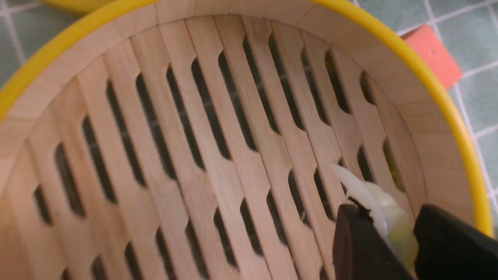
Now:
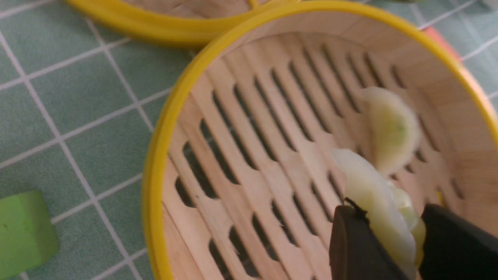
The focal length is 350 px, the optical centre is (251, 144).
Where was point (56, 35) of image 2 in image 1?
out of view
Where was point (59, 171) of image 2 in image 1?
out of view
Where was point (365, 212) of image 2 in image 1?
on the gripper
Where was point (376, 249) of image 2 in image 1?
on the gripper
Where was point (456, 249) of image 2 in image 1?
on the gripper
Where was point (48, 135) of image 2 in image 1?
out of view
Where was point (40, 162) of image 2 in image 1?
out of view
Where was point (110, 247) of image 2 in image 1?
out of view
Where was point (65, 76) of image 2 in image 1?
out of view
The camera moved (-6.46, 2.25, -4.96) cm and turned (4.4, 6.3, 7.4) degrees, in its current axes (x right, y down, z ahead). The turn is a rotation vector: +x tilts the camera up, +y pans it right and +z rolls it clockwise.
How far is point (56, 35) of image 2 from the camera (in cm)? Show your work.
In image 1: out of view, so can't triangulate
Depth ≈ 21.8 cm
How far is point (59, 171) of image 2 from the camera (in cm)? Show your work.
In image 1: out of view, so can't triangulate
Depth ≈ 20.3 cm
